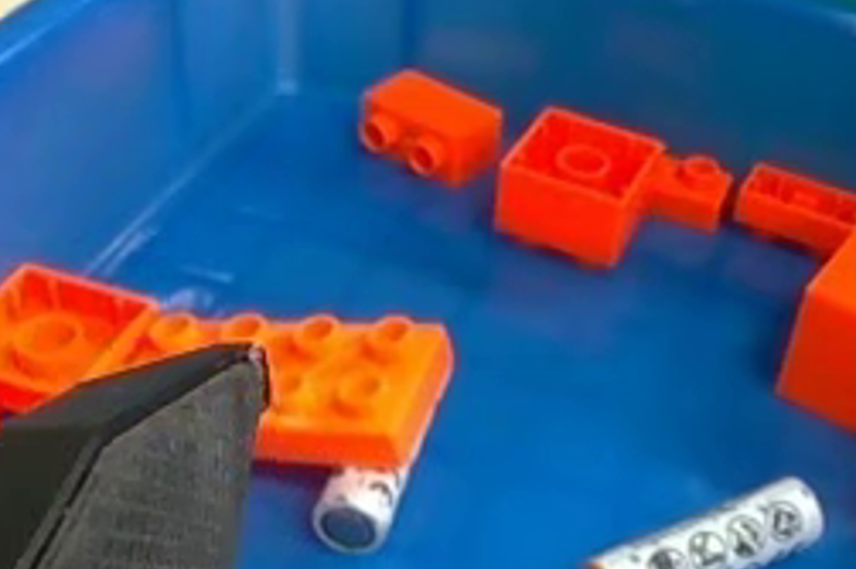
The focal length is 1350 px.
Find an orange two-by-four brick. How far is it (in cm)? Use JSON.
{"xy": [434, 127], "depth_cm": 32.8}
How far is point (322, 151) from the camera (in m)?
0.34
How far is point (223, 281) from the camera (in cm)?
29.4
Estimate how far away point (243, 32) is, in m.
0.33
